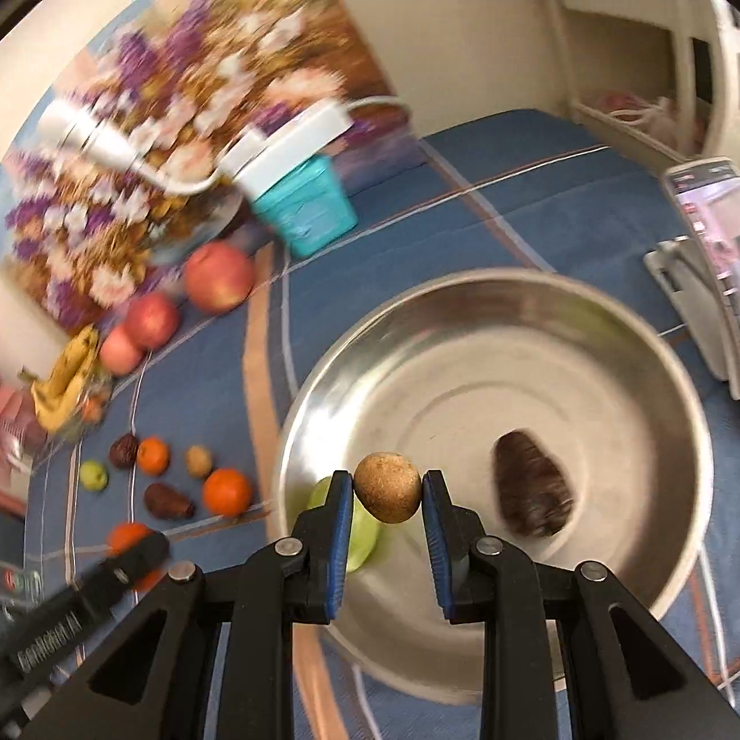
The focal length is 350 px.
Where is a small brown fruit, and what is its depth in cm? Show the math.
Position in the image: (386, 479)
Edges: (387, 452), (387, 523)
Size in pixels = 523 − 452 = 71 px
True size ≈ 2.5 cm
Depth = focal length × true size ÷ size in pixels = 350 × 2.5 ÷ 71 = 12.3 cm
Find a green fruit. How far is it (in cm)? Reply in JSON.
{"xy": [364, 527], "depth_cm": 17.0}
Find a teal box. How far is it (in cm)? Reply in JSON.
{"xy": [307, 206], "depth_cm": 28.8}
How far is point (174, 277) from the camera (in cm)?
38.8
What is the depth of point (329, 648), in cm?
16.5
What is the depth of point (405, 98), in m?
0.332
